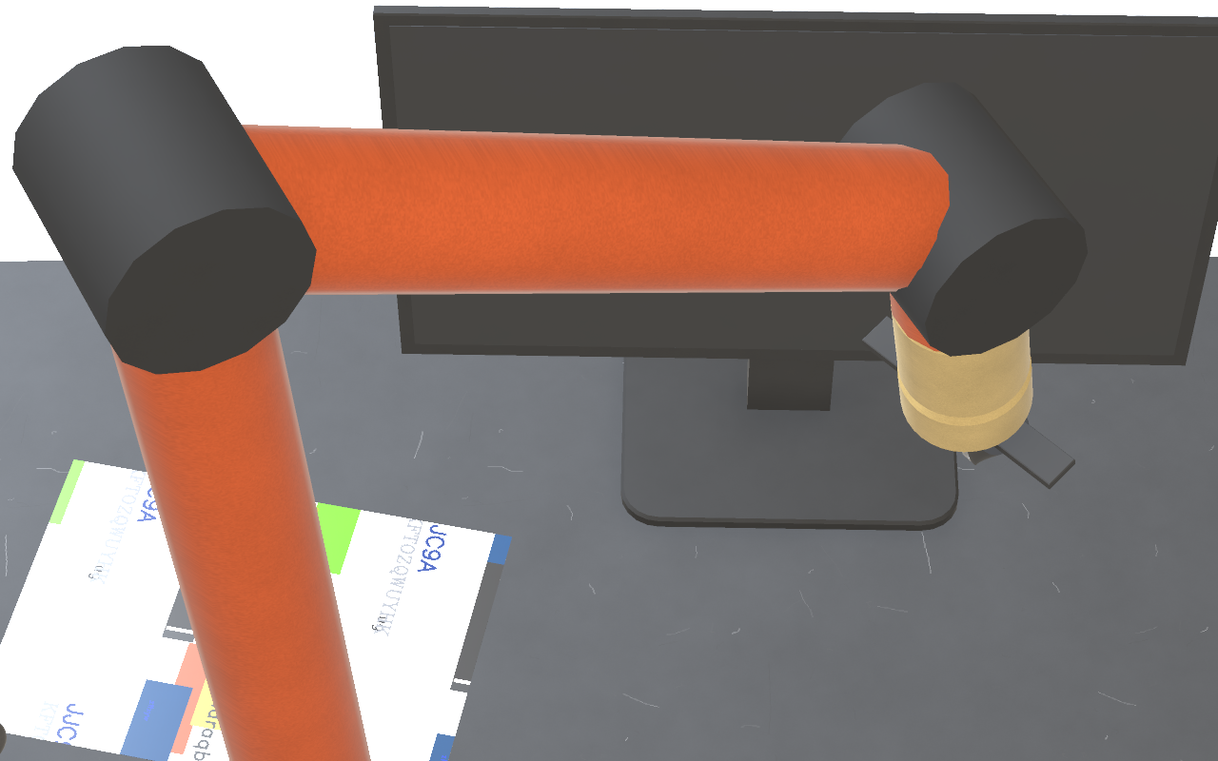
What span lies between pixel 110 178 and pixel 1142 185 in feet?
2.83

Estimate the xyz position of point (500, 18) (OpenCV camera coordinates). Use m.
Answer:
(-0.062, -0.206, 1.839)

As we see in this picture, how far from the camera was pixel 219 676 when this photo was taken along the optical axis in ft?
5.01

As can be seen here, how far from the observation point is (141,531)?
2.09 m

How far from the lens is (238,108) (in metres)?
3.20

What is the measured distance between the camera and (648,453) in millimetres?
2118

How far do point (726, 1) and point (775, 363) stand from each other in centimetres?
124.9

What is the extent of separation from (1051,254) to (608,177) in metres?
0.25

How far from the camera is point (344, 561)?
2.08 m

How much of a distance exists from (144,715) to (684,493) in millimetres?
376

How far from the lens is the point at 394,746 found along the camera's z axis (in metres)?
1.99

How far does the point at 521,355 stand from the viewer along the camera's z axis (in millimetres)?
2083

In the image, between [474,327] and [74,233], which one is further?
[474,327]

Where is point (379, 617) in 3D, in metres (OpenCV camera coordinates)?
(-0.146, 0.151, 2.050)

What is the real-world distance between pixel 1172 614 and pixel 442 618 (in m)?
0.47

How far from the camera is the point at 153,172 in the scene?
1.24 m

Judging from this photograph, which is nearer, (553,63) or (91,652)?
(553,63)

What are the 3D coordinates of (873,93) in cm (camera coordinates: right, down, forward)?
(15.4, -16.7, 188.1)

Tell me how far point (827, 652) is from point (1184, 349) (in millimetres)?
301

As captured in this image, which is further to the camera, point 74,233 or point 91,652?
point 91,652

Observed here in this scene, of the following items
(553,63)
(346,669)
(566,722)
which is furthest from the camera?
(566,722)

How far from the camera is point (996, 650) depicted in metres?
2.04

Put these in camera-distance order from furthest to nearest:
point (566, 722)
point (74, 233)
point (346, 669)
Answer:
point (566, 722) → point (346, 669) → point (74, 233)
